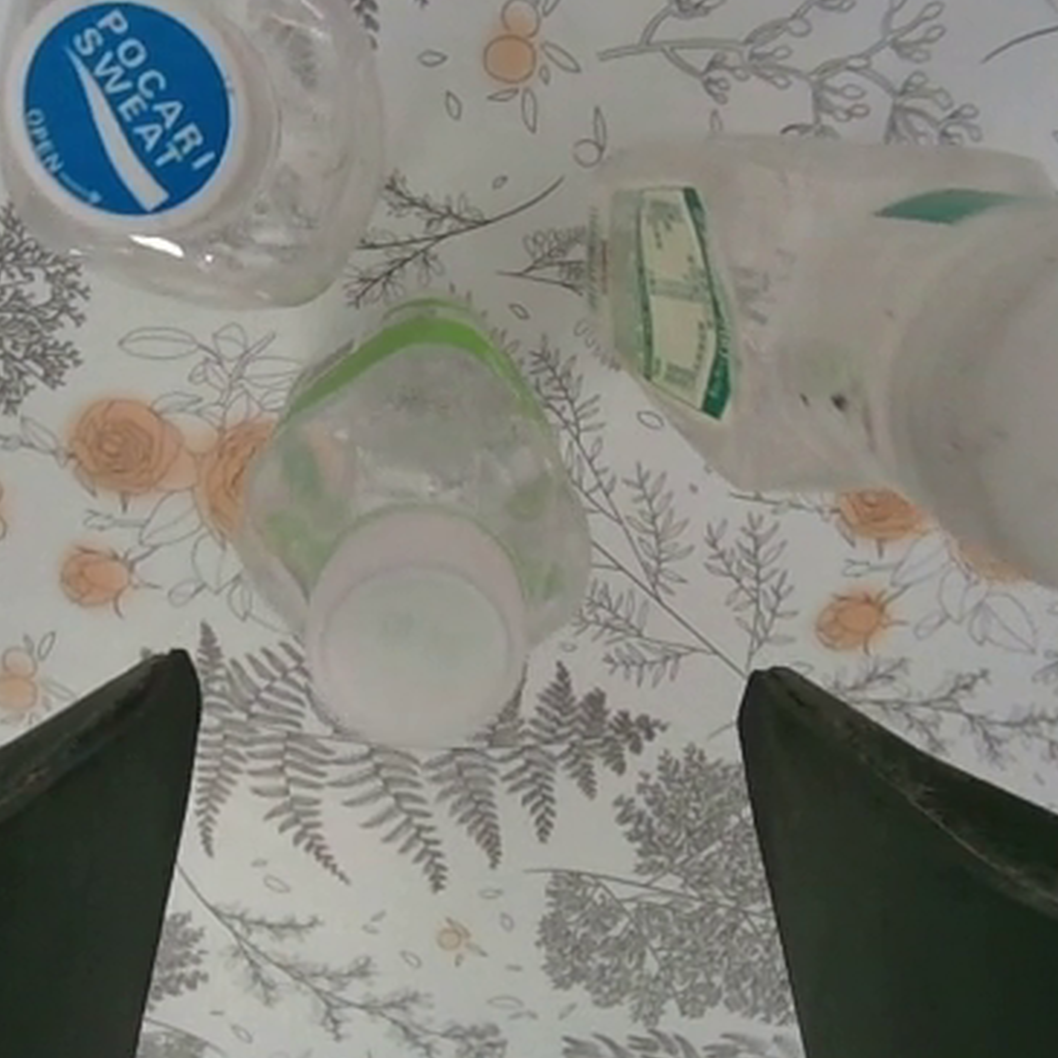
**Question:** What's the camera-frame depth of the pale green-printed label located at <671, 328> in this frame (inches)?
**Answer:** 8.5 in

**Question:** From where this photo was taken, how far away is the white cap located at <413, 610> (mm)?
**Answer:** 160 mm

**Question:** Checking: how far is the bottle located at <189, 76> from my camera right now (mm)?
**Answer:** 135 mm

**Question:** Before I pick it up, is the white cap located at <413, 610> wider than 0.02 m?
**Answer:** yes

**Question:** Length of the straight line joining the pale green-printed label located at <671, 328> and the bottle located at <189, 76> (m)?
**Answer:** 0.109 m

